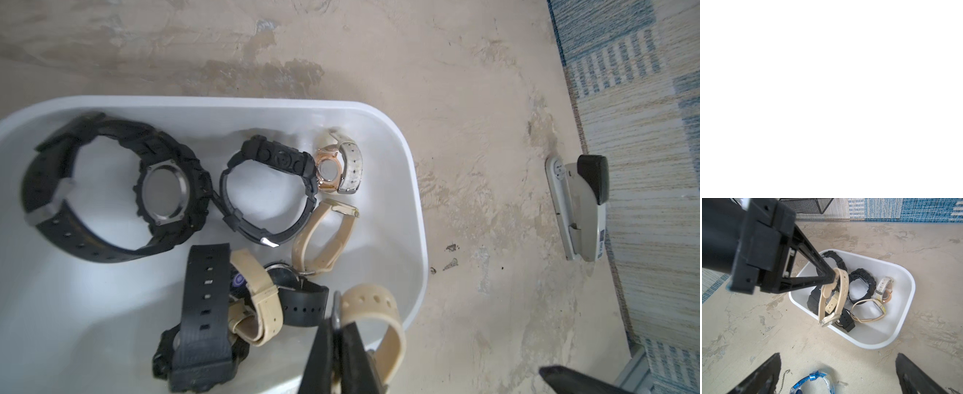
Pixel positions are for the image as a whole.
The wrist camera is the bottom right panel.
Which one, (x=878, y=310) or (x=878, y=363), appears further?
(x=878, y=310)

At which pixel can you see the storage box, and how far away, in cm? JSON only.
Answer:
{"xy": [907, 279], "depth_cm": 21.2}

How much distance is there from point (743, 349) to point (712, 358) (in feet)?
0.319

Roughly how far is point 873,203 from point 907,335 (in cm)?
44.1

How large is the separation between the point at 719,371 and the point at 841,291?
0.370 metres

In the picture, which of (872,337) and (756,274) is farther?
(872,337)

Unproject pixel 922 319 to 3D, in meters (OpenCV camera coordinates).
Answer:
(0.181, 0.045, 0.226)

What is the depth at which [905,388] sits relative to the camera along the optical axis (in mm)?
81

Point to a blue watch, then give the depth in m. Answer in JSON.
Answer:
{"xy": [812, 387], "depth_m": 0.227}

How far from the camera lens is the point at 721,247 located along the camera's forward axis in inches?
3.51

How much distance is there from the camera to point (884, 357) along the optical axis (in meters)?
0.215

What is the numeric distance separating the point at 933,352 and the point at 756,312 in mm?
448

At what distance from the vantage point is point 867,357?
0.223 m

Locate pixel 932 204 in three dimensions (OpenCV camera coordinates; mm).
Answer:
(312, -264, 345)

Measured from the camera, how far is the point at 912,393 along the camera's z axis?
7.8cm

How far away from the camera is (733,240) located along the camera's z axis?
0.090 metres

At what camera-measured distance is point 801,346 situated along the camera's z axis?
0.274m

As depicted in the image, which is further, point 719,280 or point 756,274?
point 719,280

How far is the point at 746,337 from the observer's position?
33.4 centimetres

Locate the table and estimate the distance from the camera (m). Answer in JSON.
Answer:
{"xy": [944, 264], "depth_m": 0.270}
